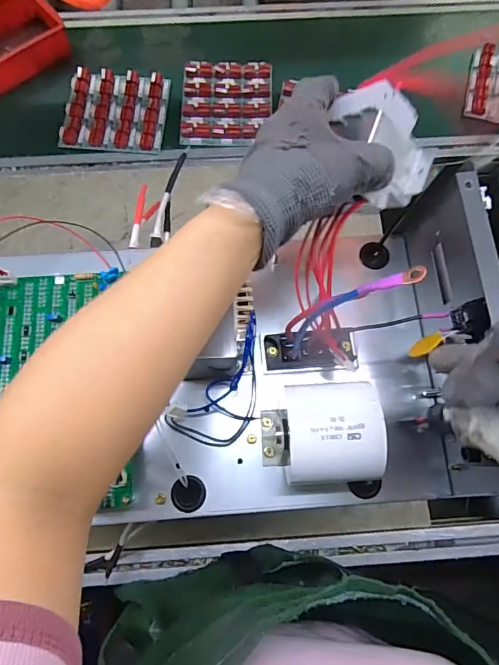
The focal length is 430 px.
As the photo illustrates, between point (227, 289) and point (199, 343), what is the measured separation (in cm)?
3.6

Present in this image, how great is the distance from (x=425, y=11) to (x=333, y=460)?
0.97 m

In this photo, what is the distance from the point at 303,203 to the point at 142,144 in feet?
2.02

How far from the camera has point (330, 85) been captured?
0.31m

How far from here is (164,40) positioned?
844 mm

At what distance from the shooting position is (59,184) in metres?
0.76

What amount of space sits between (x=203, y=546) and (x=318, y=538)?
0.527ft

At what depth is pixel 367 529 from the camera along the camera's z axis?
1.985 ft

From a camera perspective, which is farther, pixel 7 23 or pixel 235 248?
pixel 7 23

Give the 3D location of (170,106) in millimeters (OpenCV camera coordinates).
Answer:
(-145, -415, 790)

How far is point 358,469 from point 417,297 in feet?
0.65

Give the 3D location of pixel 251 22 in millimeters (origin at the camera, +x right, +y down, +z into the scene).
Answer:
(5, -617, 856)

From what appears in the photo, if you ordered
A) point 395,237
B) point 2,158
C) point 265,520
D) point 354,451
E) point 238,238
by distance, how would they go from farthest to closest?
point 2,158
point 265,520
point 395,237
point 354,451
point 238,238

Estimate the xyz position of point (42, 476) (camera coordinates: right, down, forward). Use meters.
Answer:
(-0.088, 0.061, 0.184)

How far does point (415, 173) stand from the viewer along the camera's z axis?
0.32 m

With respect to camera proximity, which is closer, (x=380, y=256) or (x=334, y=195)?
(x=334, y=195)

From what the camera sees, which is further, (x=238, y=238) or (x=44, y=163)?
(x=44, y=163)

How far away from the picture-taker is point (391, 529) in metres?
0.61

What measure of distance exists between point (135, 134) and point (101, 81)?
13.7cm

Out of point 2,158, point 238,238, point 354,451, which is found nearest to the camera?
point 238,238

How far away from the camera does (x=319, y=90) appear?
11.60 inches

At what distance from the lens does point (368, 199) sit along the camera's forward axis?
0.31 metres

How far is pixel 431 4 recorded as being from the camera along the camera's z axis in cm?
87.2
